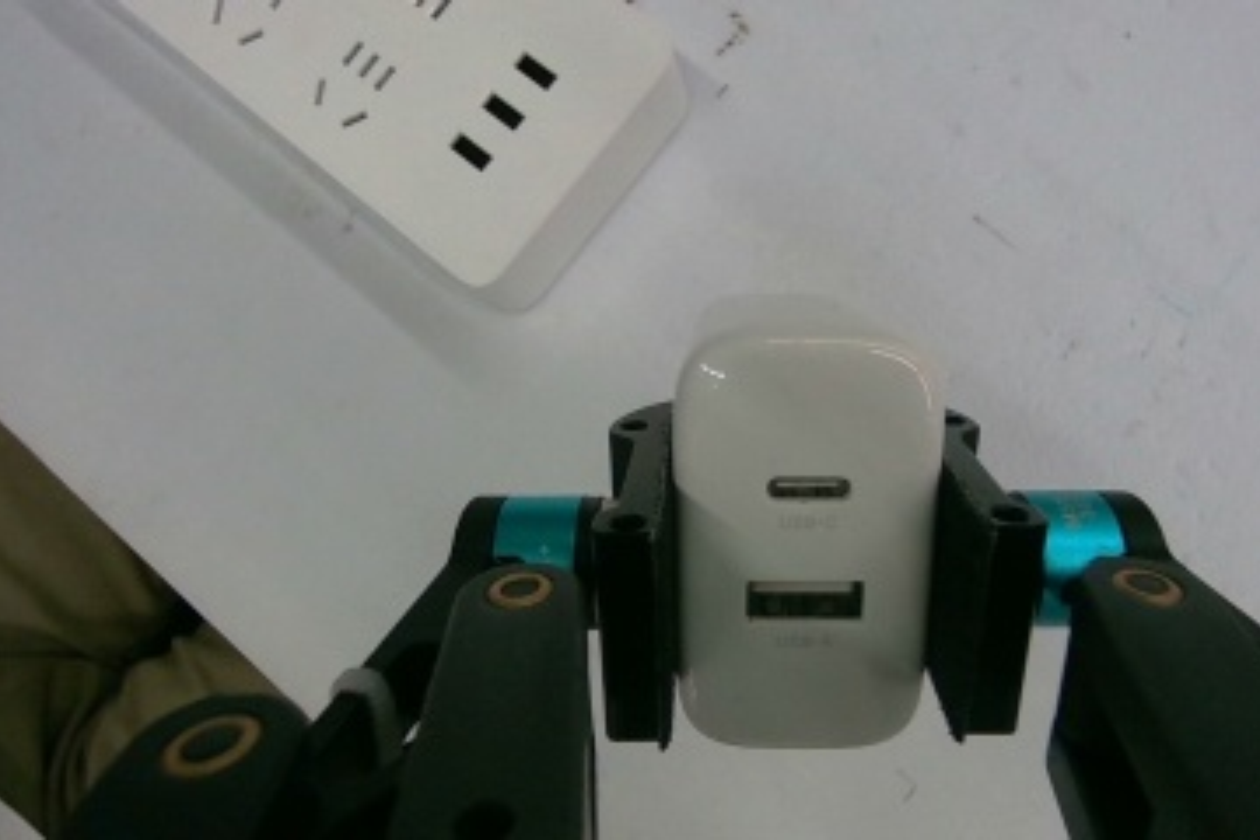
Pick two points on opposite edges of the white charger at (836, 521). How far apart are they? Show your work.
Physical size: about 3.0 cm
Edge pixels: (680, 521), (932, 521)
Size in pixels = 932 - 680 = 252 px
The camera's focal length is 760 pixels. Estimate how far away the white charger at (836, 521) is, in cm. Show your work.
Depth = focal length * physical size / size in pixels = 760 * 3.0 / 252 = 9.0 cm
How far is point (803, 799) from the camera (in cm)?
20.9
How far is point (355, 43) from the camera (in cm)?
21.1
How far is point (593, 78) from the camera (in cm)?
20.2
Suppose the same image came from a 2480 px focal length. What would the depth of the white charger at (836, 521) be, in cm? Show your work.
Depth = focal length * physical size / size in pixels = 2480 * 3.0 / 252 = 29.5 cm
